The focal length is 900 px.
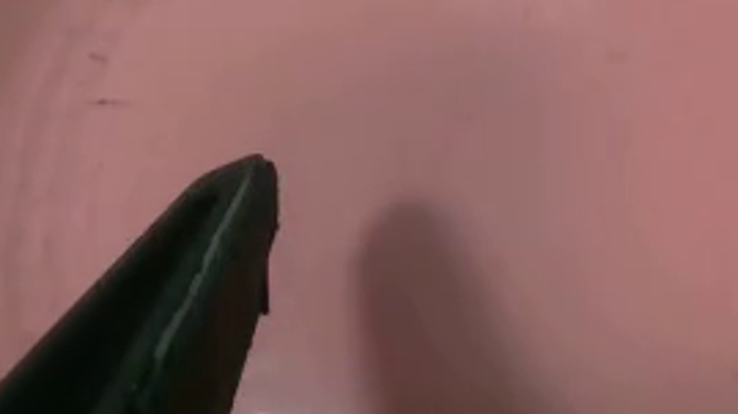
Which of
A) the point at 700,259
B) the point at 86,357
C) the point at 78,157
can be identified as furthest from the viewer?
the point at 78,157

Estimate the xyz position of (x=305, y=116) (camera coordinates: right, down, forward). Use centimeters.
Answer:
(-1.1, -1.7, 17.4)

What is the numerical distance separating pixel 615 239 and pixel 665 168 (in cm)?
1.5

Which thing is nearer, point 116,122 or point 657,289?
point 657,289

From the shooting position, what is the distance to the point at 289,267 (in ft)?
0.543

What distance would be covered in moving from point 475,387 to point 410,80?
0.058 m

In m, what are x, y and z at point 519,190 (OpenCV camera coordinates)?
(0.026, -0.003, 0.155)

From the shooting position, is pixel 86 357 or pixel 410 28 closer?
pixel 86 357

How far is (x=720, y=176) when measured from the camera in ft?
0.466

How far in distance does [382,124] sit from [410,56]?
14 millimetres

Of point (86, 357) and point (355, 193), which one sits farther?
point (355, 193)

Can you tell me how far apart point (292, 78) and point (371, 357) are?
0.057m

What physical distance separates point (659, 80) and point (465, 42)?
0.037 meters

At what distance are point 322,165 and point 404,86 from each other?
2.1cm

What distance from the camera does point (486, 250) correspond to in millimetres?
154

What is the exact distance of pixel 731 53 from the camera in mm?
147

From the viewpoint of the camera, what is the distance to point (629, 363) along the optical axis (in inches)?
5.46

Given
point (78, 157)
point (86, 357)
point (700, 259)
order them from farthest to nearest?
1. point (78, 157)
2. point (700, 259)
3. point (86, 357)

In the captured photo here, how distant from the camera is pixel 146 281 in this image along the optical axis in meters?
0.104

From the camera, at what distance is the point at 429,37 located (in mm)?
170

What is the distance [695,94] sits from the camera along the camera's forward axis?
0.487 ft

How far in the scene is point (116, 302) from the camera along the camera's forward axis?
10.0 centimetres

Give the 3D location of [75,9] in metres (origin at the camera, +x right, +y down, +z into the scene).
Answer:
(-0.054, -0.037, 0.185)
